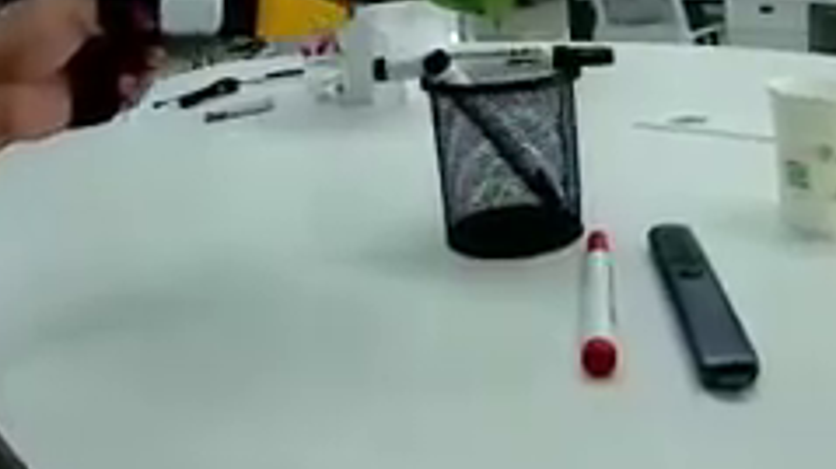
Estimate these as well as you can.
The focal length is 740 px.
1. Which is closest to the camera between the pen holder and the red-capped marker? Answer in a sentence.
Between the pen holder and the red-capped marker, the lens is nearest to the red-capped marker.
2. For my lab report, what is the width of the pen holder, in centimetres? Answer in a sentence.
The physical width of the pen holder comes out to 7.6 cm.
